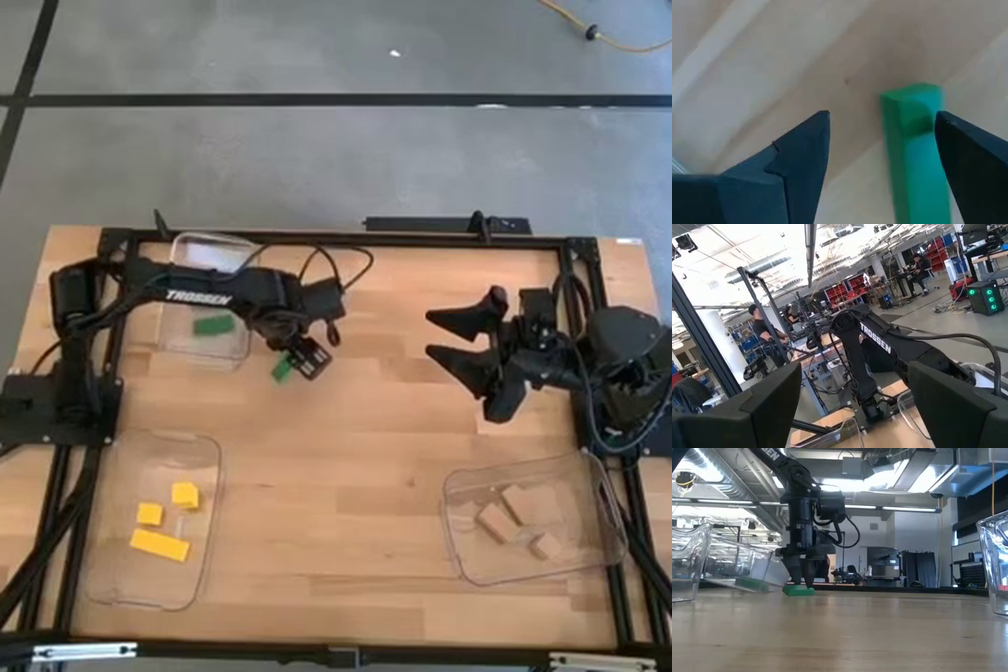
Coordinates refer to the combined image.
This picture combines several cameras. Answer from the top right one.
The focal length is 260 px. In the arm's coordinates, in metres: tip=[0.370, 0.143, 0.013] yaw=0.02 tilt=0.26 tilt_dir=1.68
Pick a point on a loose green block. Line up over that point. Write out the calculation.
Loose green block: at (915, 150)
Going straight down, the gripper lands at: (876, 108)
Error right in the image ≈ 0.016 m
Error up in the image ≈ -0.014 m
Image right, in the arm's axes = (cos(yaw), sin(yaw)) = (cos(0.02), sin(0.02)) = (1.000, 0.020)
Image up, in the arm's axes = (-sin(yaw), cos(yaw)) = (-0.020, 1.000)
Move = error right × image right + error up × image up = 0.016 × (1.000, 0.020) + (-0.014) × (-0.020, 1.000) = (0.016, -0.014) m
Goal = tip + move = (0.370, 0.143) + (0.016, -0.014) = (0.386, 0.129) m
Distance to move = √(0.016² + (-0.014)²) = 0.021 m
Lined up before moving (within 0.02 m)? 0.021 ≥ 0.02, so no
